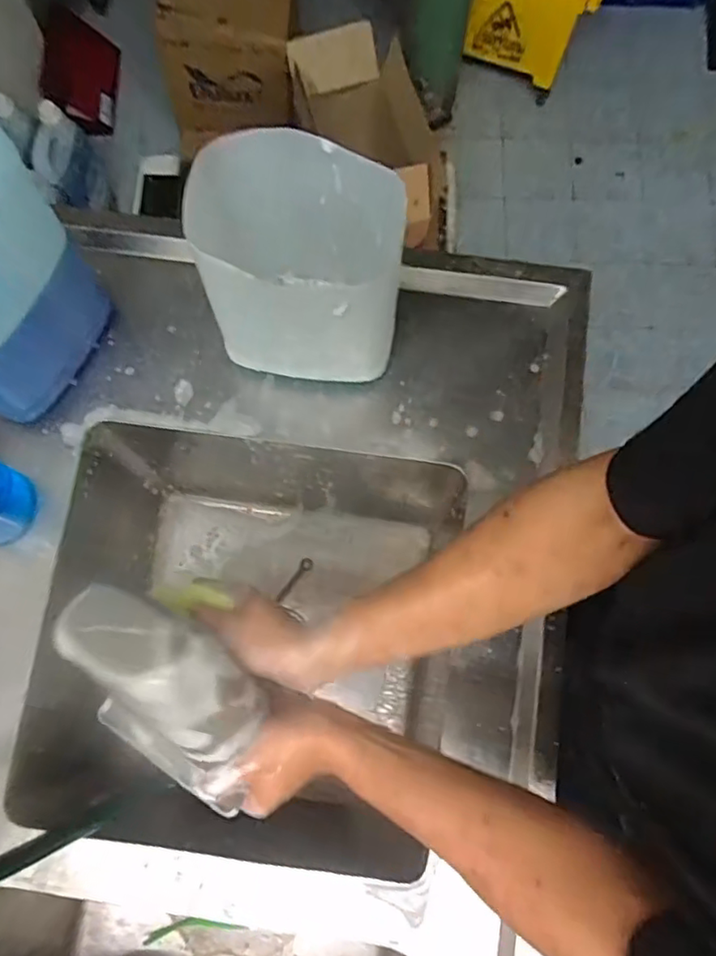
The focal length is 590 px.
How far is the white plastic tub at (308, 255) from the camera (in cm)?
60.7
